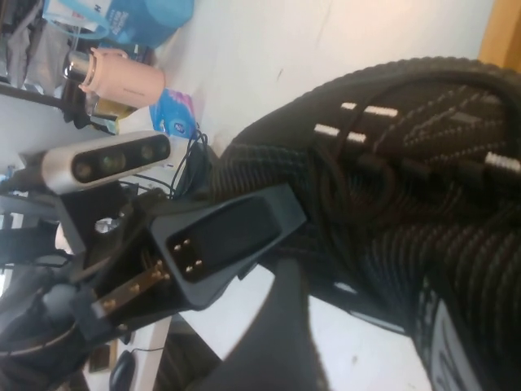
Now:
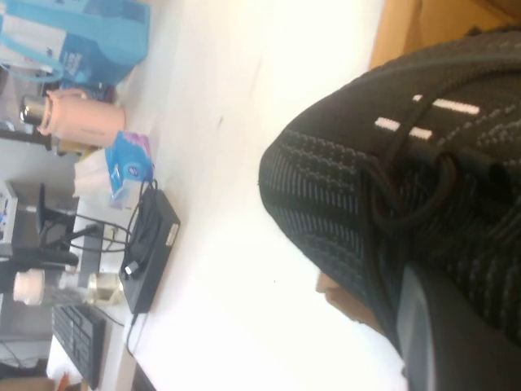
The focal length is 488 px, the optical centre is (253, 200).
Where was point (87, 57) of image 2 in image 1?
[133, 16]
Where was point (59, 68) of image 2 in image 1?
[106, 25]
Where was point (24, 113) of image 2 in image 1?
[69, 69]
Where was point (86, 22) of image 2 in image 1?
out of view
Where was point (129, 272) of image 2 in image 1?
hidden
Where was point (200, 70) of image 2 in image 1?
[256, 26]
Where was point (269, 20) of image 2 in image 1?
out of view
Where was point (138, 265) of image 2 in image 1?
hidden
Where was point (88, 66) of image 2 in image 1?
[132, 26]
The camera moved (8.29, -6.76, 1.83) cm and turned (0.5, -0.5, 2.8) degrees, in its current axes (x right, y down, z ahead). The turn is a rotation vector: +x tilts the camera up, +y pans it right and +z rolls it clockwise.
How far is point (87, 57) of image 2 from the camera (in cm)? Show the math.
Same point in image 1: (133, 16)
Lens distortion: small
With the camera's turn undone = (133, 16) rotated by (-0.5, 0.5, -2.8) degrees = (129, 27)
Shift in x = 129 − 87 = 42 px
Pixels from centre = 129 − 253 = -124 px
Depth = (focal length × move right − pixels from centre × move ahead) ÷ shift = (488 × 8.29 − (-124) × 1.83) ÷ 42 = (4045.52 − (-226.92)) ÷ 42 = 4272.44 ÷ 42 = 101.7 cm
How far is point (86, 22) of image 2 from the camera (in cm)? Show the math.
Same point in image 1: out of view, so can't triangulate
Depth by eye ≈ 96.5 cm
